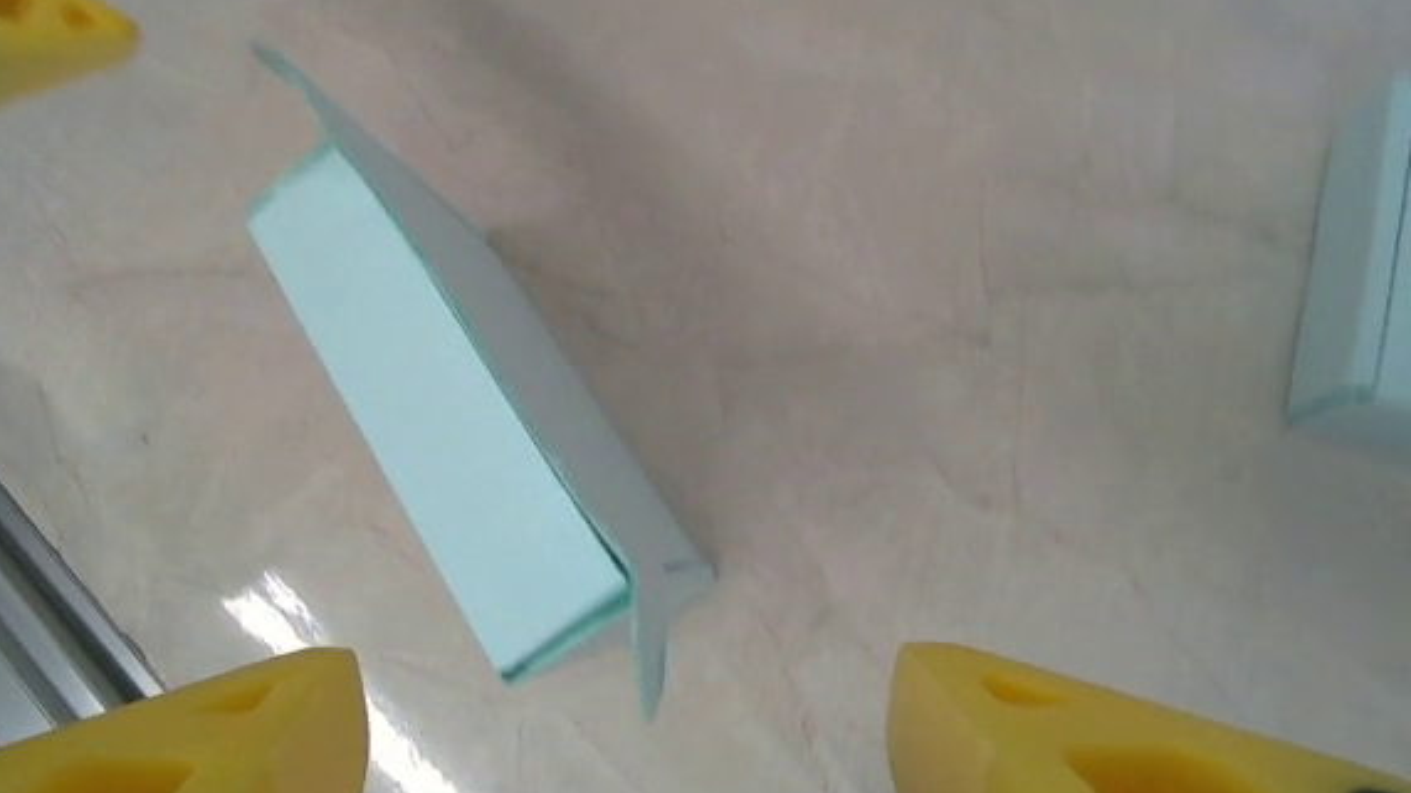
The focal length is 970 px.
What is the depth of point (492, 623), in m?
0.231
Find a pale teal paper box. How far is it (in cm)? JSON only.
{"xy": [1352, 349], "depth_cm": 26.6}
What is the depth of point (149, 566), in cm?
36.2
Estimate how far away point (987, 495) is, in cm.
31.3
